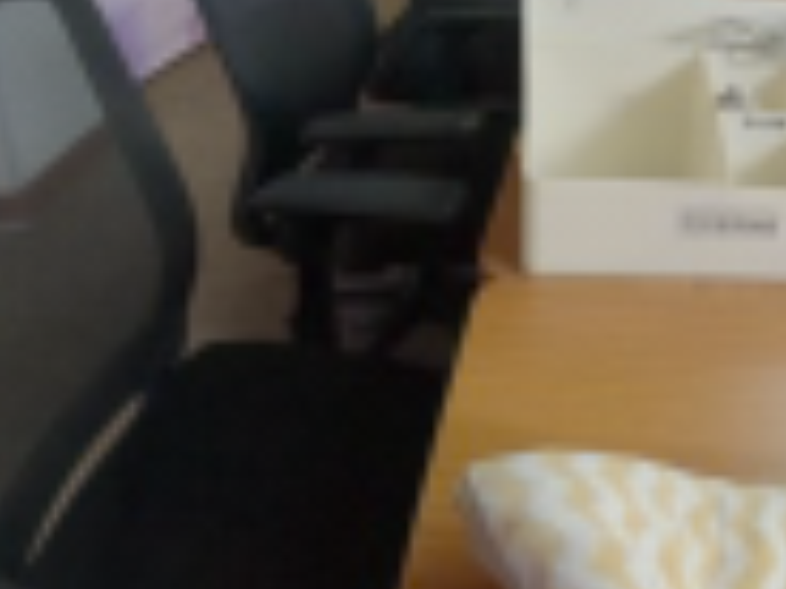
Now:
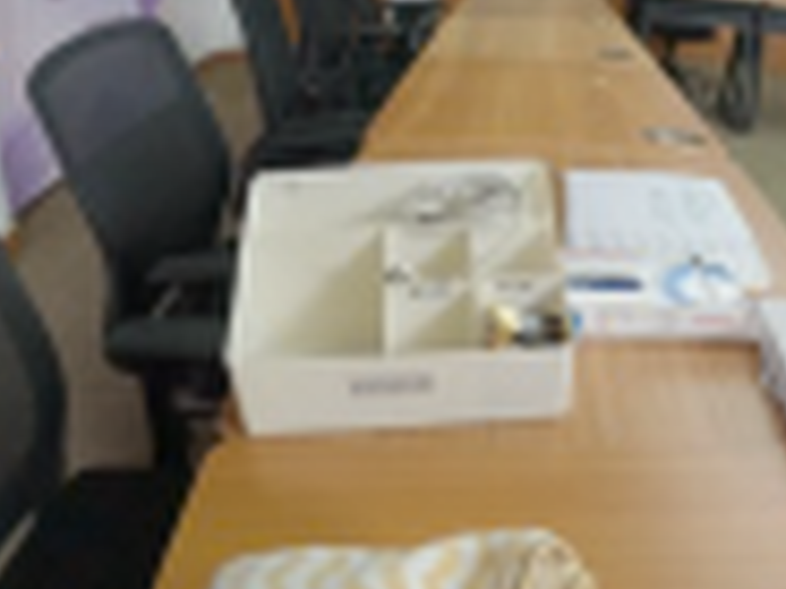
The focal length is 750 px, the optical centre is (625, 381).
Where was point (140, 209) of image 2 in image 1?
[286, 68]
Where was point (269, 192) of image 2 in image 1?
[545, 3]
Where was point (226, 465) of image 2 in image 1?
[503, 306]
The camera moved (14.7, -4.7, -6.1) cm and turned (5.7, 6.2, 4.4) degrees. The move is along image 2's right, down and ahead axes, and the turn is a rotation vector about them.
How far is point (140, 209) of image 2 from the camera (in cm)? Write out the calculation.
In image 1: (286, 68)
Lens distortion: too large to triangulate
Depth by eye ≈ 98.4 cm
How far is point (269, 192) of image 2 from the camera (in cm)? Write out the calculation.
In image 1: (545, 3)
Lens distortion: too large to triangulate
Depth by eye ≈ 48.0 cm
